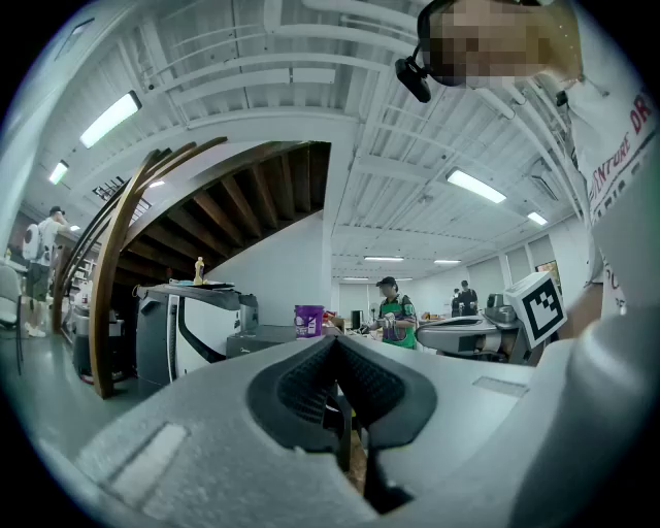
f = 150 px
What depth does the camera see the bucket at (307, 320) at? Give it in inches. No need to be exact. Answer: 30 inches
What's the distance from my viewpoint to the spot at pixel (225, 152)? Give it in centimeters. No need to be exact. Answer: 106 centimeters
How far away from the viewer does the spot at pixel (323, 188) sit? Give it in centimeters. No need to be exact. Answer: 204 centimeters
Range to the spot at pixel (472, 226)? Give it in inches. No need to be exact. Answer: 107 inches
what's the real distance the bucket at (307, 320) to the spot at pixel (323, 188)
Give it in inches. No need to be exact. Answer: 71 inches
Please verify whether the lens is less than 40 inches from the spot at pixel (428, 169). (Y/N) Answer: N
